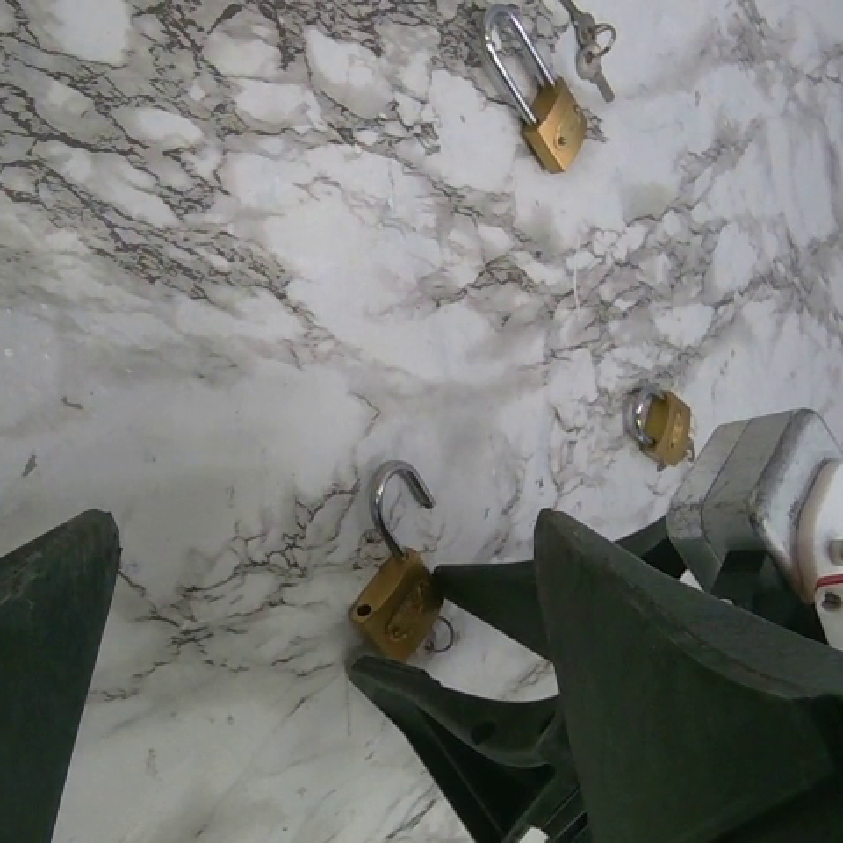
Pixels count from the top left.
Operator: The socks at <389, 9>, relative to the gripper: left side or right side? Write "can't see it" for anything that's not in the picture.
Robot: can't see it
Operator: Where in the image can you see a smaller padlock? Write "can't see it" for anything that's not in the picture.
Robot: <662, 425>
